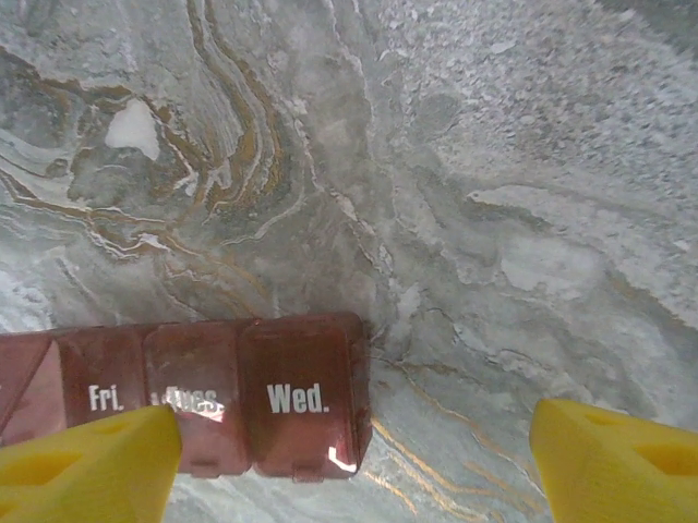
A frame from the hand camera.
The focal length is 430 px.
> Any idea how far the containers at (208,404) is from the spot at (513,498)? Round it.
0.09 meters.
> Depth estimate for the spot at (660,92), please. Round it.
0.10 meters.
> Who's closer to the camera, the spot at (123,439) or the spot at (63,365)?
The spot at (123,439).
